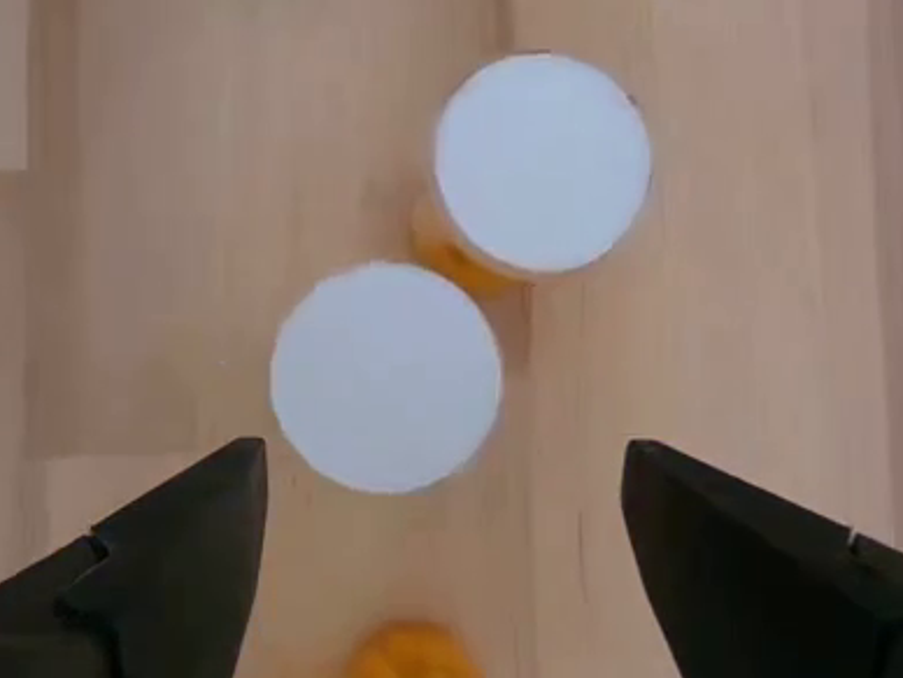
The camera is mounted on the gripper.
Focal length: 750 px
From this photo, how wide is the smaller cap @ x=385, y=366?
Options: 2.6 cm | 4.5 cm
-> 4.5 cm
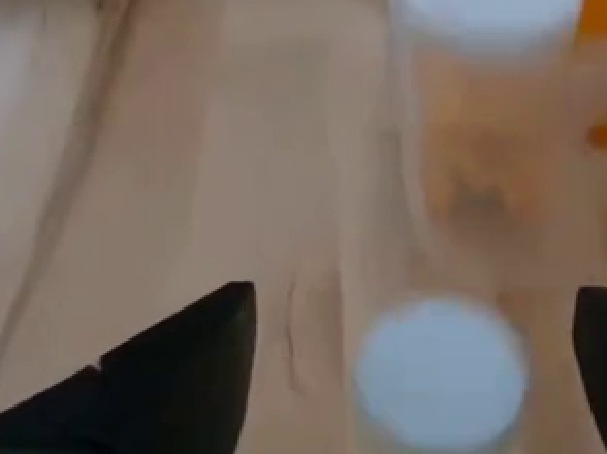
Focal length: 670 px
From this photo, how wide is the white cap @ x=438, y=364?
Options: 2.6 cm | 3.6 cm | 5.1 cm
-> 2.6 cm
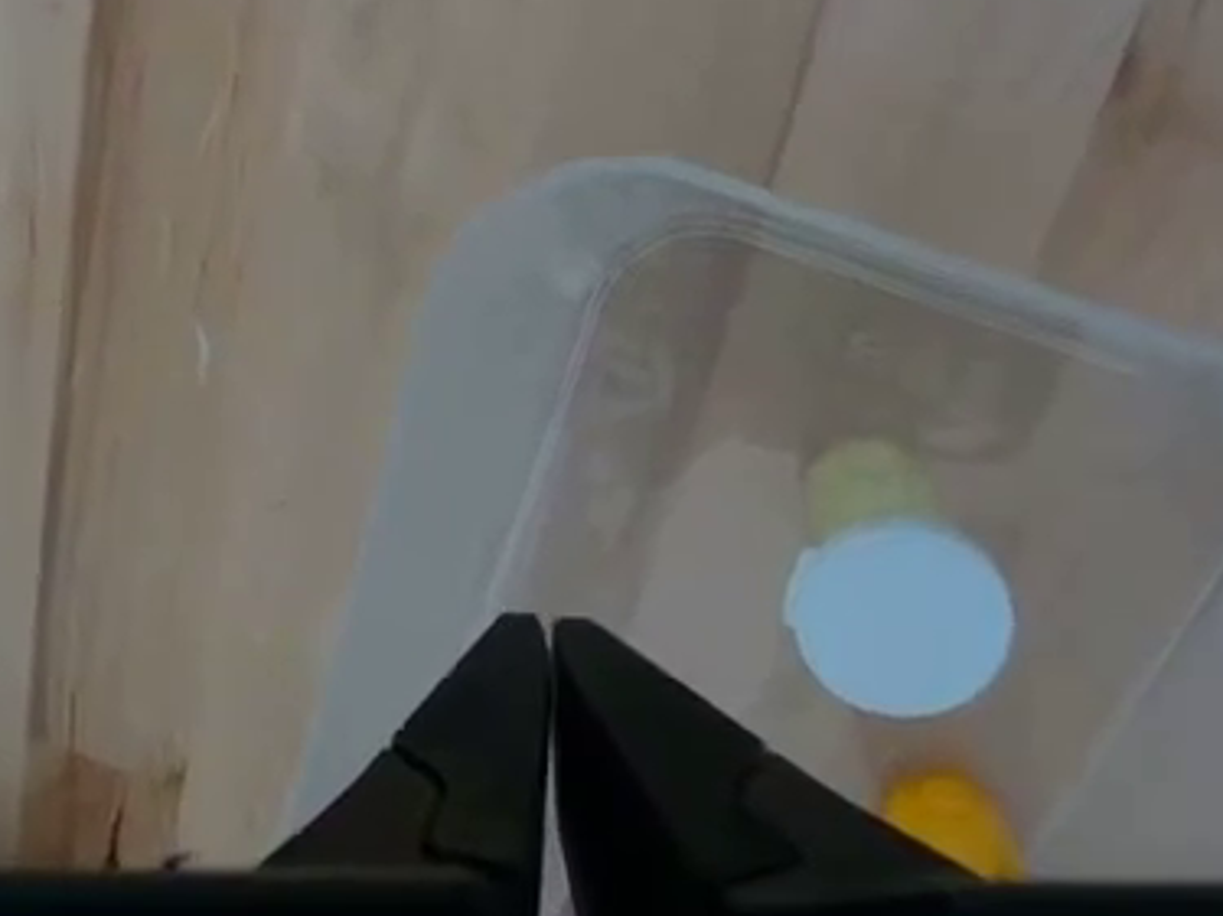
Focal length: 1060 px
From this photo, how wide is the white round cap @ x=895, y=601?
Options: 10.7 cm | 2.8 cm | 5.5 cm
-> 2.8 cm
